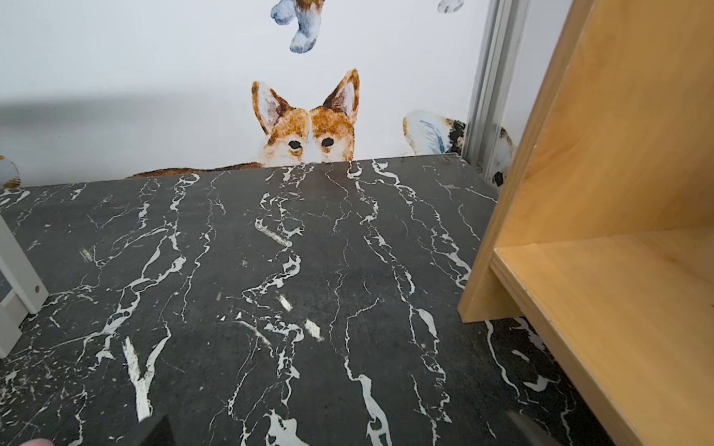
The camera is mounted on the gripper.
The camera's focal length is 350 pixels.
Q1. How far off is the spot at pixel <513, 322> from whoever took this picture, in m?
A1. About 0.267 m from the camera.

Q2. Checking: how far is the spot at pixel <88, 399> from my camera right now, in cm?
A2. It's 20.7 cm away.

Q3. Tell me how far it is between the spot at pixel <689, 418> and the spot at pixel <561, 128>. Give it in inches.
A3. About 4.6 in apart.

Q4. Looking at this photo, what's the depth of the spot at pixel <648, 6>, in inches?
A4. Maybe 5.5 in.

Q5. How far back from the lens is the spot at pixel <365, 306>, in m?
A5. That's 0.275 m.

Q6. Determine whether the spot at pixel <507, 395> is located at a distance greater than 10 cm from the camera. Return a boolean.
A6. true

